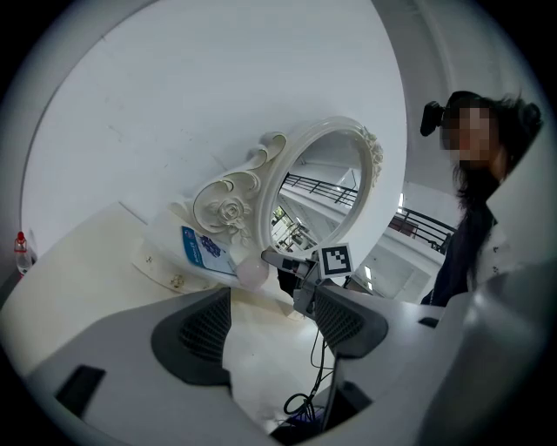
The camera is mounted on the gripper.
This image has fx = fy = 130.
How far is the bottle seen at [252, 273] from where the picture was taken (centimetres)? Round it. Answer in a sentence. In camera coordinates, the bottle seen at [252, 273] has a depth of 29 centimetres.
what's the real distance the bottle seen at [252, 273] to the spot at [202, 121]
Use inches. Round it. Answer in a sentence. The vector from the bottle seen at [252, 273] to the spot at [202, 121] has a length of 14 inches.
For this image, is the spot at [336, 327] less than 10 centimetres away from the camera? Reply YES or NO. YES
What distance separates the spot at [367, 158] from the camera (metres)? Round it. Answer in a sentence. The range from the camera to the spot at [367, 158] is 0.49 metres.
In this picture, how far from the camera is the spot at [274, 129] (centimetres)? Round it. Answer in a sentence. Looking through the camera, the spot at [274, 129] is about 29 centimetres away.
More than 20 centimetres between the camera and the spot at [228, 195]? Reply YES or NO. YES
